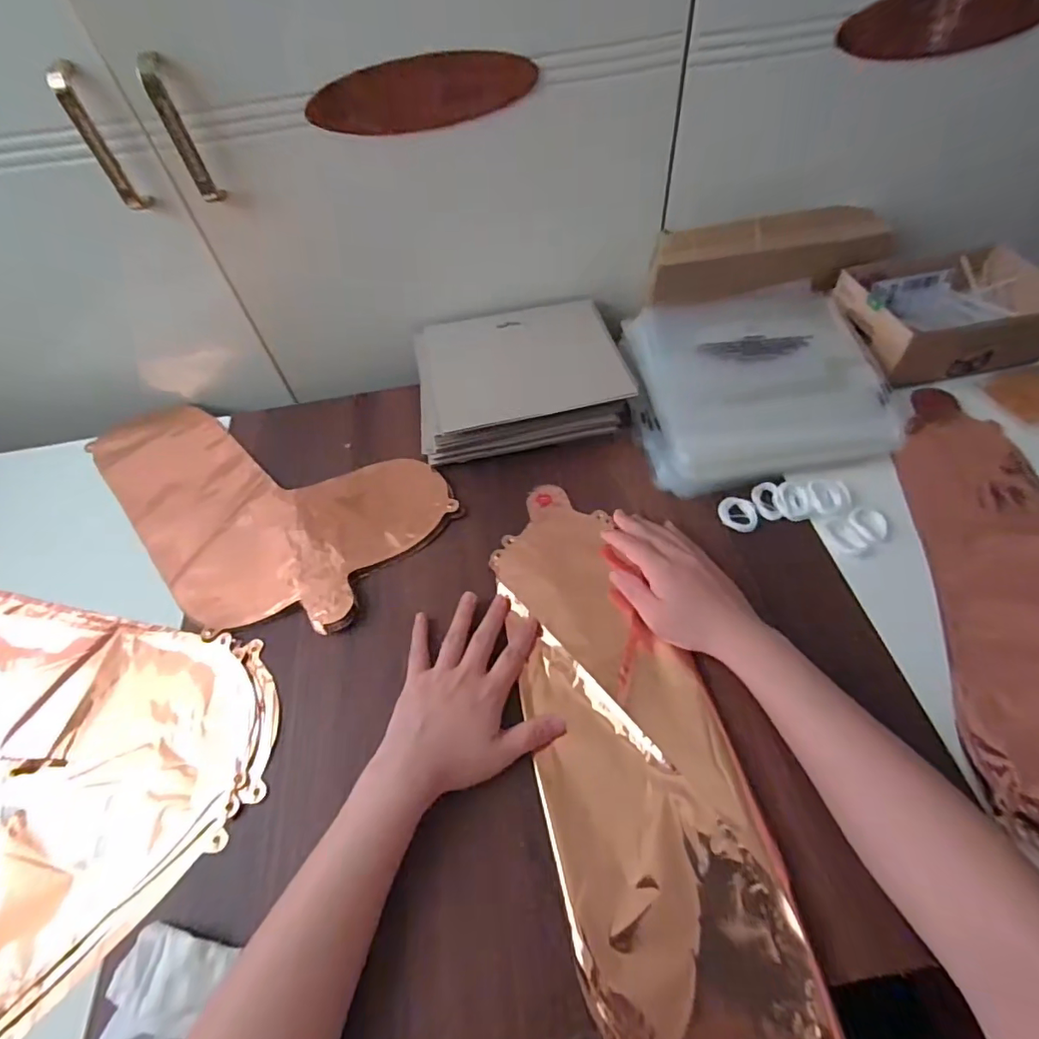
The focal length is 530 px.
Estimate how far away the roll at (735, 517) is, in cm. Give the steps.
Opposite edges: (717, 514), (757, 514)
Physical size ≈ 3.7 cm
Size in pixels = 757 - 717 = 40 px
Distance = focal length * physical size / size in pixels = 530 * 3.7 / 40 = 49.0 cm
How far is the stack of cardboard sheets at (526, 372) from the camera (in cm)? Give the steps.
Opposite edges: (420, 410), (630, 372)
Physical size ≈ 22.9 cm
Size in pixels = sqrt((630 - 420)^2 + (410 - 372)^2) = 213 px
Distance = focal length * physical size / size in pixels = 530 * 22.9 / 213 = 57.0 cm
